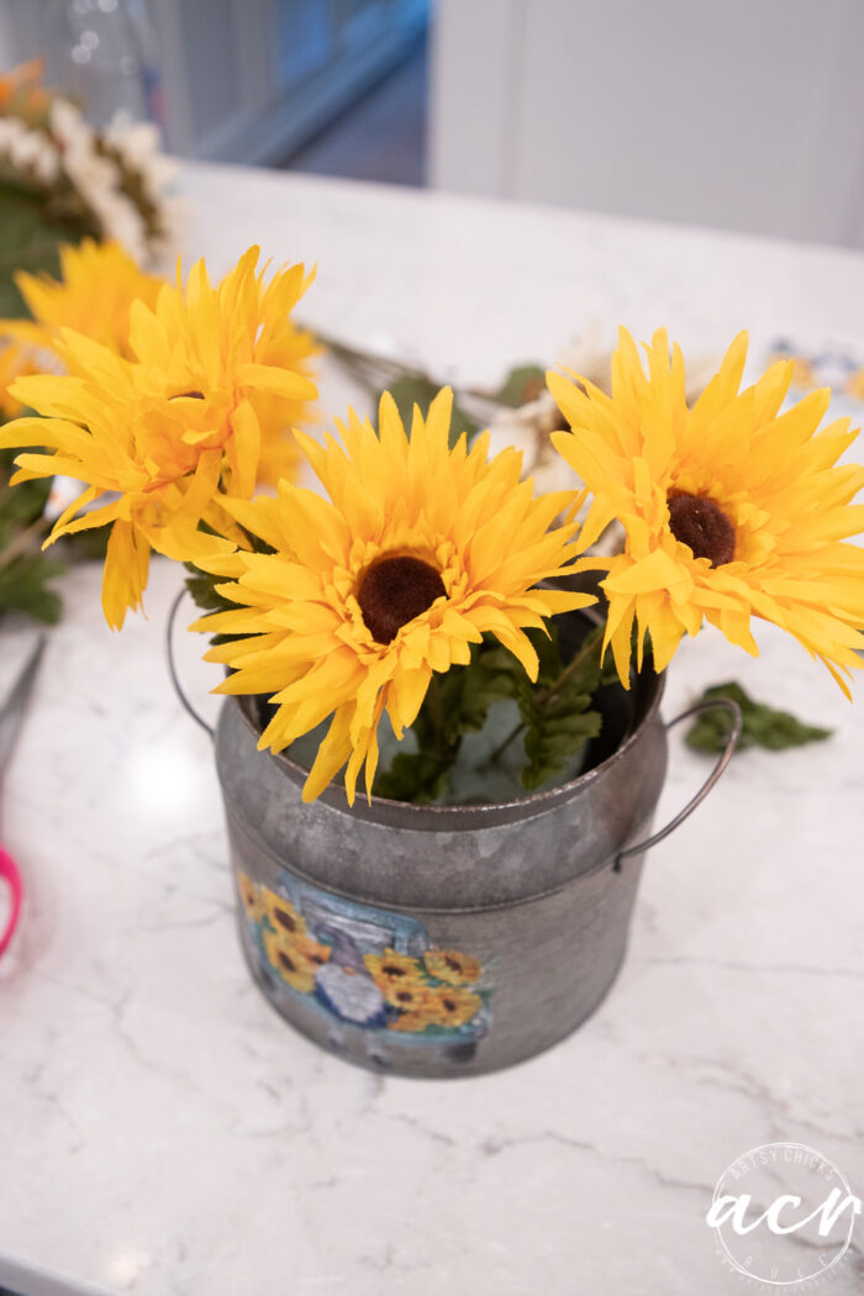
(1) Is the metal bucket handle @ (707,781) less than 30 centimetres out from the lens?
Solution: nope
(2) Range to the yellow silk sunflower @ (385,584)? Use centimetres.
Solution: 44.9 centimetres
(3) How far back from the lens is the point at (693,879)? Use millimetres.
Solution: 691 millimetres
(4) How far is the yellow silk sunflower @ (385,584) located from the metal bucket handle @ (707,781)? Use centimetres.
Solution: 15.9 centimetres
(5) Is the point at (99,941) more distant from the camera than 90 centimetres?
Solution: nope
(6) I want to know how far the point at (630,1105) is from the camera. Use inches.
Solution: 23.9 inches
